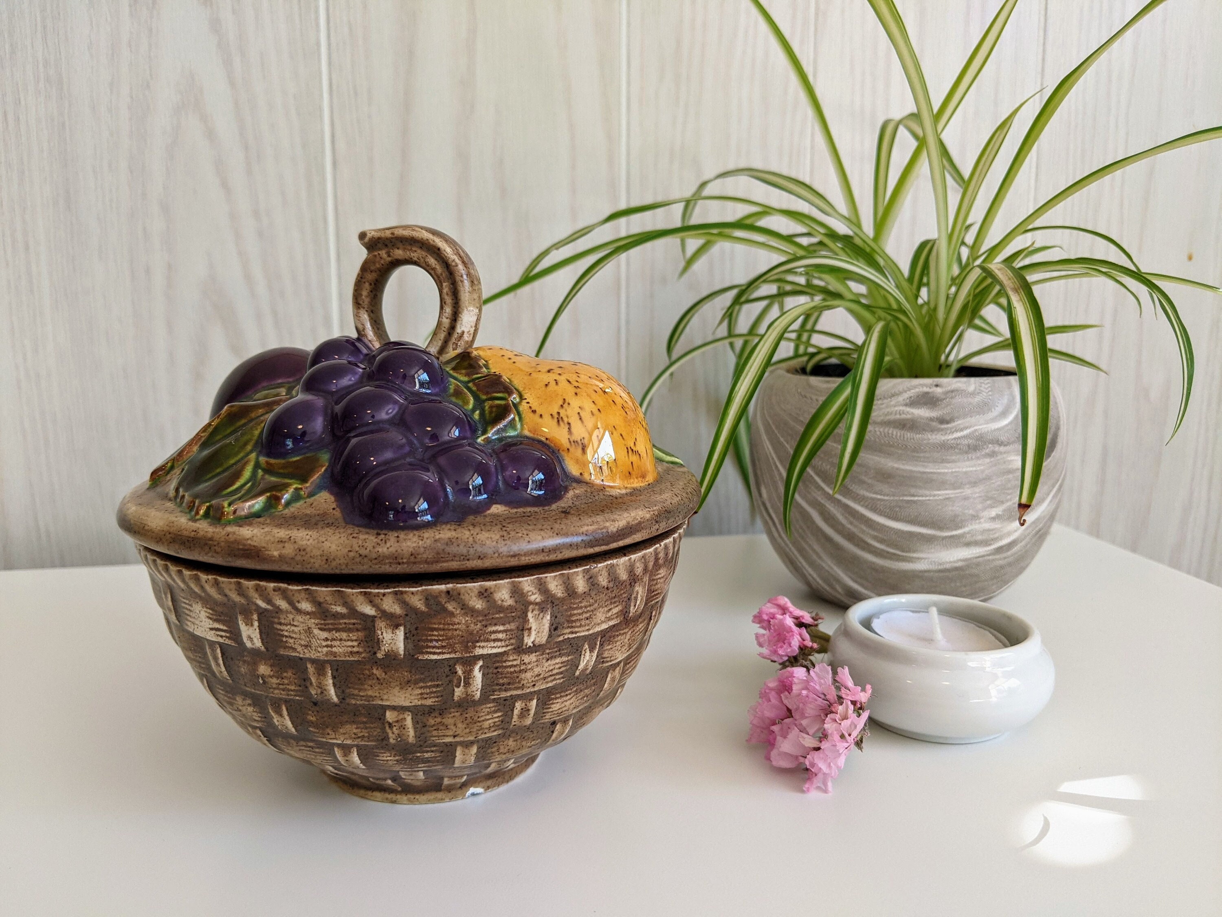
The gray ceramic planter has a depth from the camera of 17.5in.
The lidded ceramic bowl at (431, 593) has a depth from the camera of 11.0in.
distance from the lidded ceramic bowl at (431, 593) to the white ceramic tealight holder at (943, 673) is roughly 6.5in
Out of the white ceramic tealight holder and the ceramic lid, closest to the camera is the ceramic lid.
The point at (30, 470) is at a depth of 22.2in.
